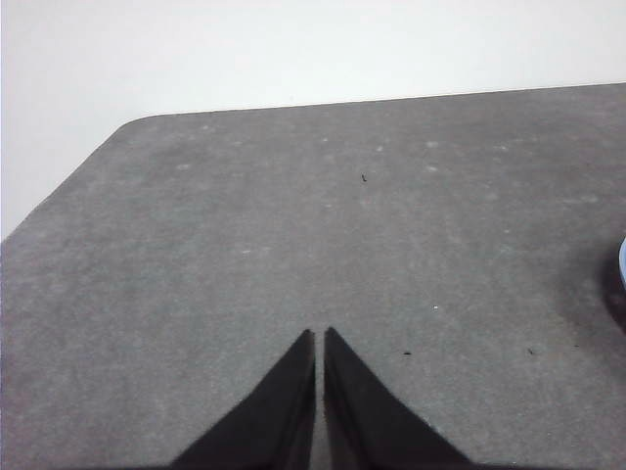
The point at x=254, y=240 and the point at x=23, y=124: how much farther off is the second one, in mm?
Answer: 316 millimeters
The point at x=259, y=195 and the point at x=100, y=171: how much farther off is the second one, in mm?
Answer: 76 millimeters
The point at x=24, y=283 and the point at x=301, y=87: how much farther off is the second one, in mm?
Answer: 334 millimeters
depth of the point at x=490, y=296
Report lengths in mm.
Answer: 308 millimeters
